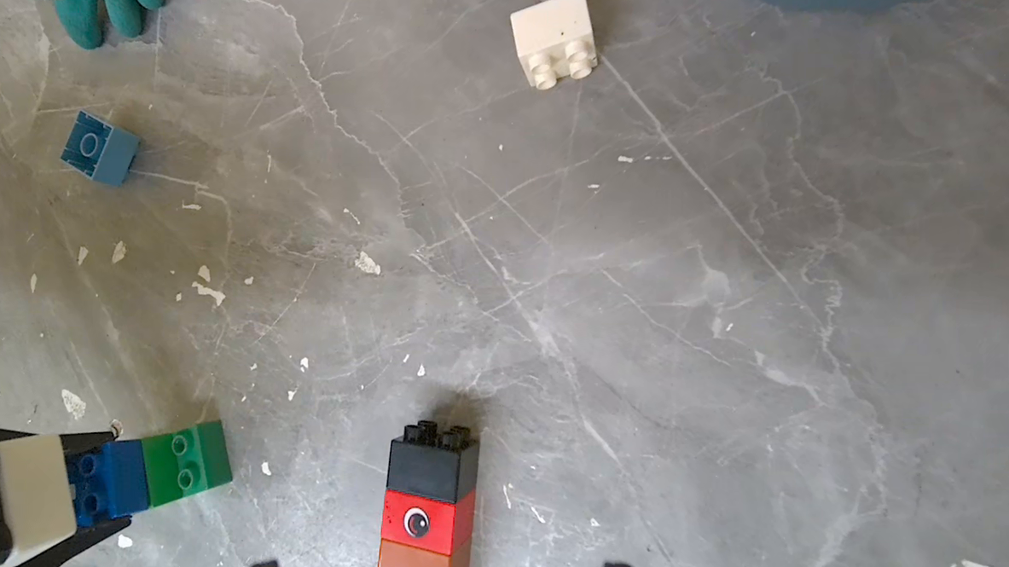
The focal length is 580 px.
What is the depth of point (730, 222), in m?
0.246
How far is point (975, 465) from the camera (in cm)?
21.0
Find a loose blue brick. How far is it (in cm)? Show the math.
Position in the image: (98, 151)
Edges: (69, 136), (131, 165)
Apparent size = sqrt((131 - 69)**2 + (165 - 136)**2) = 68 px
Real size ~ 4.2 cm
Distance from the camera = focal length * real size / apparent size = 580 * 4.2 / 68 = 35.8 cm
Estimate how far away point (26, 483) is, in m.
0.142
